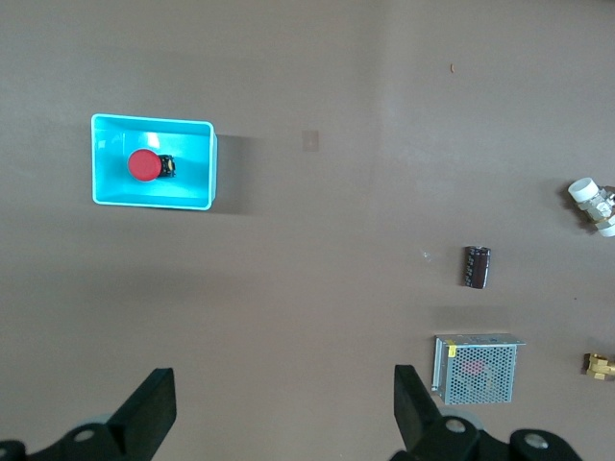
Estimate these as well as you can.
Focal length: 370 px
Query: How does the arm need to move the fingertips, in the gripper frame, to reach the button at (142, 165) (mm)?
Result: 190 left, 120 up, 290 forward
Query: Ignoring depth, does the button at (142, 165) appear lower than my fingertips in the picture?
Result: no
